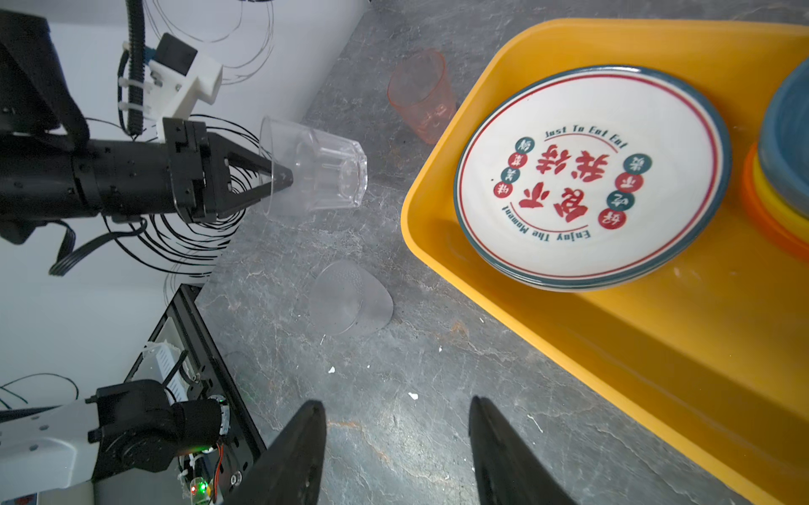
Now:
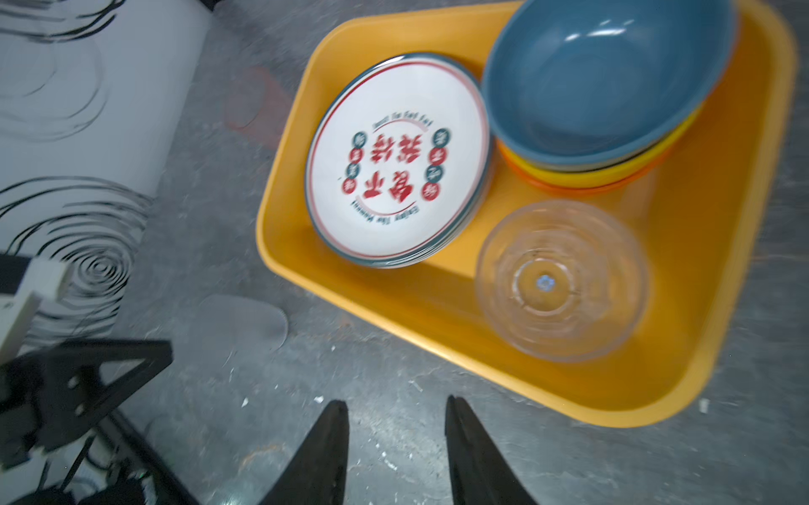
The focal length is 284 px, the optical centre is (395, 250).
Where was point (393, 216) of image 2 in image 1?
[555, 234]
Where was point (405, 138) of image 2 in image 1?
[585, 154]
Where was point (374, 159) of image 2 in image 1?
[540, 169]
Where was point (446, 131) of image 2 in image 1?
[645, 158]
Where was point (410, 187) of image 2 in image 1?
[583, 208]
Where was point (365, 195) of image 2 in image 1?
[522, 203]
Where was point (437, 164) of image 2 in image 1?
[627, 192]
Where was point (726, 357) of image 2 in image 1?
out of view
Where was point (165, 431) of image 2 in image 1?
[247, 369]
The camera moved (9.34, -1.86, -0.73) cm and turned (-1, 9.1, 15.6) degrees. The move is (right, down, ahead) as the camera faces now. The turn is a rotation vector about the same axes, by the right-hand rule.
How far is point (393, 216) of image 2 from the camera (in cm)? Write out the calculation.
Same point in image 1: (555, 234)
Lens distortion: small
With the camera's turn undone = (555, 234) rotated by (1, -9.1, -15.6) degrees = (491, 197)
Disparity in x = 491 - 393 = 98 px
Pixels from centre = 491 - 395 = 96 px
Depth = (focal length * move right - pixels from centre * move ahead) / disparity = (284 * 9.34 - 96 * (-0.73)) / 98 = (2652.56 - (-70.08)) / 98 = 2722.64 / 98 = 27.8 cm
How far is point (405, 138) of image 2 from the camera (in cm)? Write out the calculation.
Same point in image 1: (585, 154)
Lens distortion: small
With the camera's turn undone = (585, 154) rotated by (1, -9.1, -15.6) degrees = (497, 118)
Disparity in x = 497 - 405 = 92 px
Pixels from centre = 497 - 395 = 102 px
Depth = (focal length * move right - pixels from centre * move ahead) / disparity = (284 * 9.34 - 102 * (-0.73)) / 92 = (2652.56 - (-74.46)) / 92 = 2727.02 / 92 = 29.6 cm
